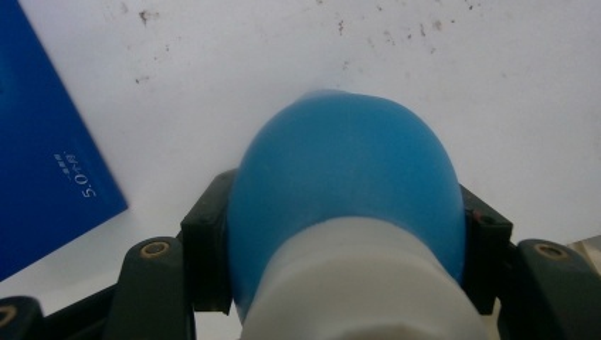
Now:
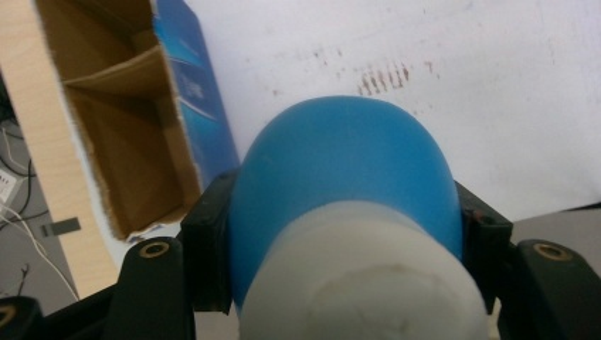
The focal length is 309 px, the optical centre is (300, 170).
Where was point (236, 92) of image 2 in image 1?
[68, 33]
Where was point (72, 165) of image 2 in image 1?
out of view
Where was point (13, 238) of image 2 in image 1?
out of view
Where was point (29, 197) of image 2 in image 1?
out of view
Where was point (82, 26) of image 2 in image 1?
out of view
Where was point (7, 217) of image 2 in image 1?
out of view
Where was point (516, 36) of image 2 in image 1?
out of view
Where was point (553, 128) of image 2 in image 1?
out of view
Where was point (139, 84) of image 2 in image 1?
out of view
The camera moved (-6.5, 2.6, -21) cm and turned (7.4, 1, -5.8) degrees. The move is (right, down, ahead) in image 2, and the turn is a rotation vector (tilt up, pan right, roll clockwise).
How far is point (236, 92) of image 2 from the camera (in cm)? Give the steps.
In image 1: (68, 33)
Lens distortion: small
Without the rotation = (68, 33) rotated by (-7.4, -1, 5.8) degrees = (84, 55)
Disparity in x = 84 - 236 = -152 px
Pixels from centre = 84 - 300 = -216 px
Depth = (focal length × move right - pixels from centre × move ahead) / disparity = (309 × (-6.5) - (-216) × (-21)) / (-152) = (-2008.5 - 4536) / (-152) = -6544.5 / (-152) = 43.1 cm
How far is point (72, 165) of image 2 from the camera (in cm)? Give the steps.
In image 1: out of view, so can't triangulate
Estimated depth ≈ 47.2 cm
